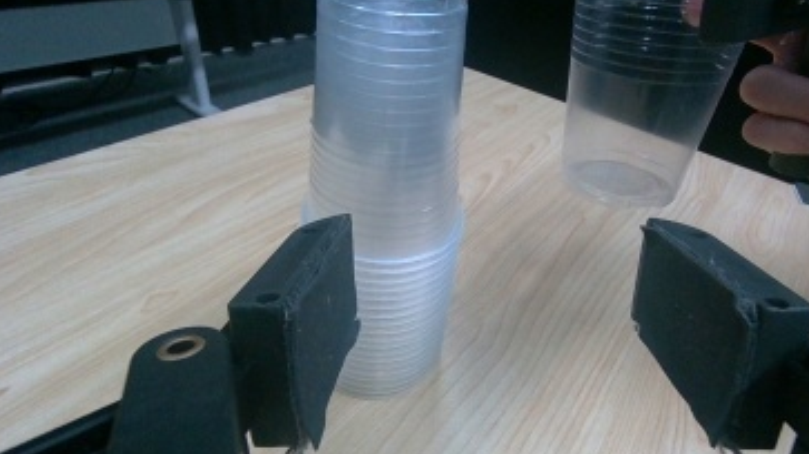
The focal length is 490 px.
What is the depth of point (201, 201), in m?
0.354
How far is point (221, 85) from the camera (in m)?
1.906
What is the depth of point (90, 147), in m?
1.442
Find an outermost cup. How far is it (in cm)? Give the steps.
Position in the image: (651, 74)
Endpoints: (568, 80), (721, 93)
Apparent size = √((721 - 568)² + (93 - 80)²) = 154 px
True size ≈ 5.4 cm
Distance = focal length × true size / apparent size = 490 × 5.4 / 154 = 17.2 cm
